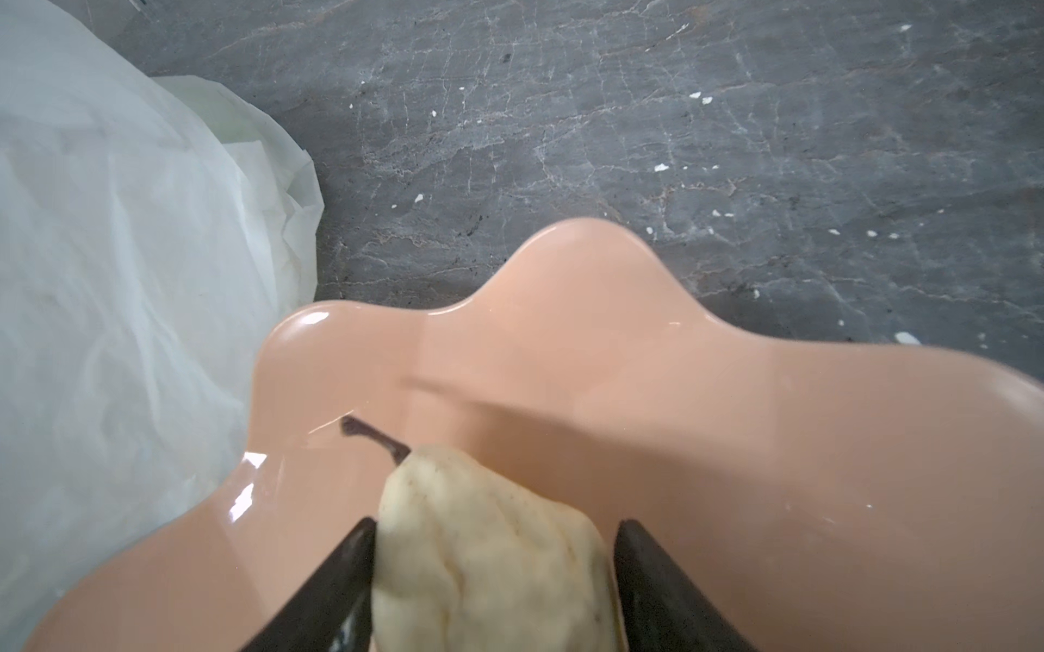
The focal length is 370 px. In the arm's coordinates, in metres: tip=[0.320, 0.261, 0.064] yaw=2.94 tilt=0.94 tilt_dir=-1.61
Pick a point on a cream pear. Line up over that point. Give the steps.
Cream pear: at (485, 542)
Where the gripper would land: (495, 534)
Error right in the image ≈ 0.001 m
Error up in the image ≈ -0.001 m
Image right, in the arm's axes = (cos(yaw), sin(yaw)) = (cos(2.94), sin(2.94)) = (-0.980, 0.200)
Image up, in the arm's axes = (-sin(yaw), cos(yaw)) = (-0.200, -0.980)
Move = error right × image right + error up × image up = 0.001 × (-0.980, 0.200) + (-0.001) × (-0.200, -0.980) = (-0.001, 0.001) m
Goal = tip + move = (0.320, 0.261) + (-0.001, 0.001) = (0.319, 0.262) m
Length of the move = √((-0.001)² + 0.001²) = 0.001 m
Lined up to begin with (within 0.02 m)? 0.001 < 0.02, so yes
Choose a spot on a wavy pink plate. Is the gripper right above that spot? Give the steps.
Wavy pink plate: at (734, 422)
Where the gripper would land: (495, 534)
Error right in the image ≈ 0.068 m
Error up in the image ≈ 0.027 m
Image right, in the arm's axes = (cos(yaw), sin(yaw)) = (cos(2.94), sin(2.94)) = (-0.980, 0.200)
Image up, in the arm's axes = (-sin(yaw), cos(yaw)) = (-0.200, -0.980)
Move = error right × image right + error up × image up = 0.068 × (-0.980, 0.200) + 0.027 × (-0.200, -0.980) = (-0.072, -0.013) m
Goal = tip + move = (0.320, 0.261) + (-0.072, -0.013) = (0.248, 0.248) m
Length of the move = √((-0.072)² + (-0.013)²) = 0.073 m
Lined up (within 0.02 m)? 0.073 ≥ 0.02, so no
